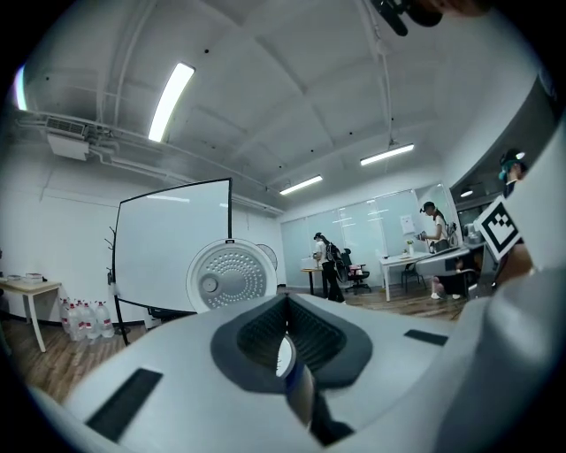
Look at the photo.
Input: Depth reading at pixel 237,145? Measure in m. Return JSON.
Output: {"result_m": 2.80}
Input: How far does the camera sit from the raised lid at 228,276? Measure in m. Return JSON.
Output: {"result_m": 0.36}
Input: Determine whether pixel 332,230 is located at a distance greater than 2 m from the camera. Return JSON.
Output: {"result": true}
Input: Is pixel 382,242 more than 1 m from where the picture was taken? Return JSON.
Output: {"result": true}
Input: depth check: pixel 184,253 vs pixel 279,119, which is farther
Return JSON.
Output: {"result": "pixel 279,119"}
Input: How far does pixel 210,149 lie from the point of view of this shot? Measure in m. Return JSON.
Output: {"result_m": 2.70}
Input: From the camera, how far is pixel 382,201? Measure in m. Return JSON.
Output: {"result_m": 3.14}
